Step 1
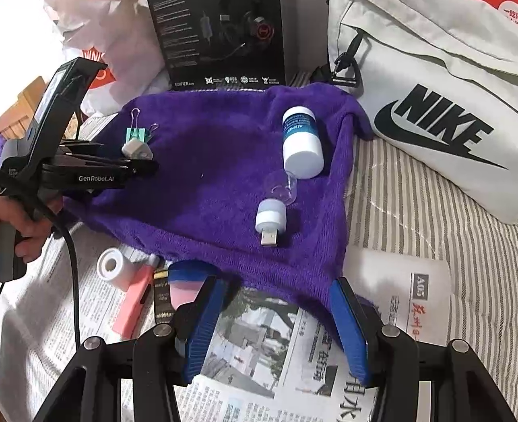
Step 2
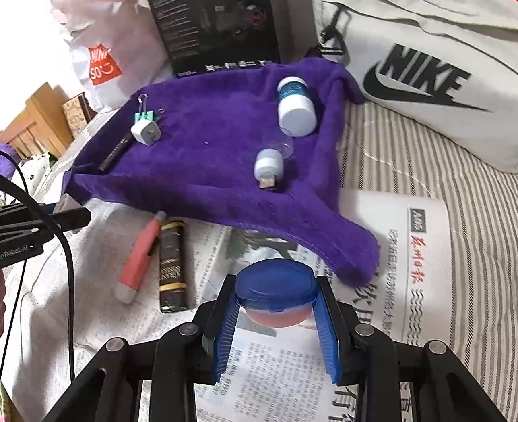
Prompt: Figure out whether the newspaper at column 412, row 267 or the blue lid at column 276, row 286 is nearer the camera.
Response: It's the blue lid.

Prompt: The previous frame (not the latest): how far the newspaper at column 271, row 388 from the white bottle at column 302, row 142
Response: I'd say 19.3 cm.

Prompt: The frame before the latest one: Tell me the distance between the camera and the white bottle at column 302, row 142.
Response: Looks like 20.7 cm.

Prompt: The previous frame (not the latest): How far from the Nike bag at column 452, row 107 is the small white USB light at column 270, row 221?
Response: Roughly 18.8 cm in a straight line.

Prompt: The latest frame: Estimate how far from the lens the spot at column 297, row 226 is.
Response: 16.1 cm from the camera.

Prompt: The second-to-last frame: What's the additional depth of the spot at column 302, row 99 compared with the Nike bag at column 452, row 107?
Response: Roughly 10.9 cm.

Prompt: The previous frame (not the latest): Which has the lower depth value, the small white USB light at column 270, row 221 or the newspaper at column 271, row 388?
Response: It looks like the newspaper is nearer.

